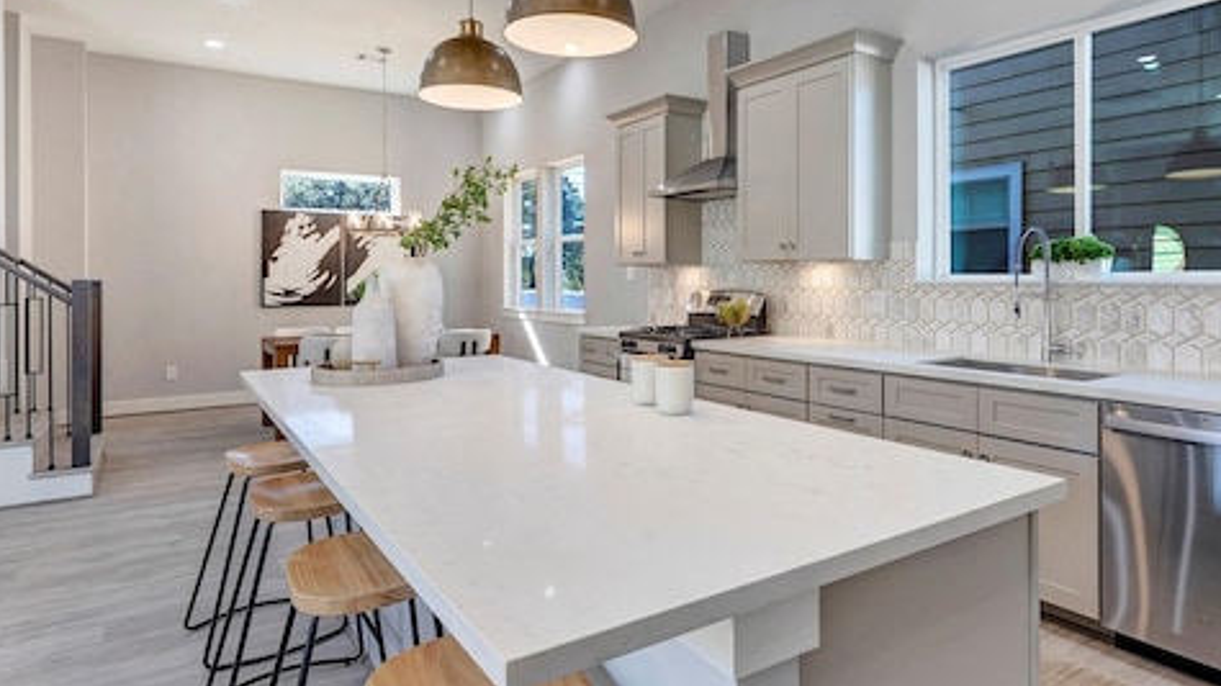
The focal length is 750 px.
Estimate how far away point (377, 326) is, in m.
2.617
